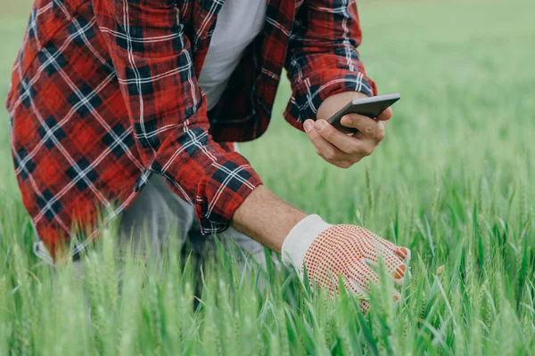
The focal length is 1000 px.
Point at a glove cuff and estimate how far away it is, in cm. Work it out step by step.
Pixel: (301, 240)
Opposite edges: (284, 264), (318, 215)
Size in the image = sqrt((318 - 284)^2 + (264 - 215)^2) = 60 px
Real size: about 8.6 cm
Distance from the camera = focal length * real size / size in the image = 1000 * 8.6 / 60 = 143.3 cm
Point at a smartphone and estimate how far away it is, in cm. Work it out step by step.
Pixel: (363, 109)
Opposite edges: (329, 123), (399, 94)
Size in the image = sqrt((399 - 329)^2 + (123 - 94)^2) = 76 px
Real size: about 11.6 cm
Distance from the camera = focal length * real size / size in the image = 1000 * 11.6 / 76 = 152.6 cm
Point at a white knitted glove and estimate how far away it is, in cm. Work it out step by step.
Pixel: (341, 255)
Opposite edges: (283, 243), (406, 270)
Size in the image = sqrt((406 - 283)^2 + (270 - 243)^2) = 126 px
Real size: about 17.5 cm
Distance from the camera = focal length * real size / size in the image = 1000 * 17.5 / 126 = 138.9 cm
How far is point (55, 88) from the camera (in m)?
1.85
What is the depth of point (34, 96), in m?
1.88
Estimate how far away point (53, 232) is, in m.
1.89
